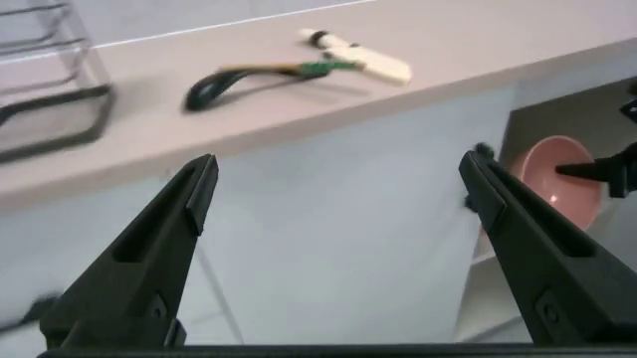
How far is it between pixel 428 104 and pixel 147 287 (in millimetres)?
329

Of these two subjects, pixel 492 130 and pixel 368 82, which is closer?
pixel 368 82

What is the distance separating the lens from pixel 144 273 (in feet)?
0.25

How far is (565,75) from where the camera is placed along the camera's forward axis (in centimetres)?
40.0

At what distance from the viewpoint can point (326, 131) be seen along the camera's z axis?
0.31 meters

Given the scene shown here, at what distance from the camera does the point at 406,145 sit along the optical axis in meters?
0.37

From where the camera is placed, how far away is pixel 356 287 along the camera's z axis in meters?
0.48

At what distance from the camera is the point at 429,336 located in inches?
25.44

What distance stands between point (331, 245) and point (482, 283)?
61.9 centimetres

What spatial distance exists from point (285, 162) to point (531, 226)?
0.25 m

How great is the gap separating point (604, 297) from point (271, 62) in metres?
0.45

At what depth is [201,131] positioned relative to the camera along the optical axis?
294mm

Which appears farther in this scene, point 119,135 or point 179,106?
point 179,106

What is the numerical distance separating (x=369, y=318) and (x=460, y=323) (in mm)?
364

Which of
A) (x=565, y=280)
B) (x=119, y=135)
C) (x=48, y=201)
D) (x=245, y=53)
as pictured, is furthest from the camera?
(x=245, y=53)

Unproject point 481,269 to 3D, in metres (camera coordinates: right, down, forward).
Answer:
(0.434, 0.226, 0.873)

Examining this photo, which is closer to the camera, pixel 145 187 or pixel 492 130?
pixel 145 187

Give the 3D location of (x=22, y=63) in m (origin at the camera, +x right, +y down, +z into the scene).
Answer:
(-0.500, -0.207, 0.546)

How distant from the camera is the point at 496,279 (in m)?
0.85

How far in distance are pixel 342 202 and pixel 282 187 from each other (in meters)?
0.08

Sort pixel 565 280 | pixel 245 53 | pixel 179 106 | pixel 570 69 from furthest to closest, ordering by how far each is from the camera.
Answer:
pixel 245 53 > pixel 570 69 > pixel 179 106 > pixel 565 280

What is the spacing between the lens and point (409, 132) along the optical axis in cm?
35.8

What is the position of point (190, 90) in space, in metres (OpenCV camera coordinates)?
(-0.131, -0.096, 0.330)
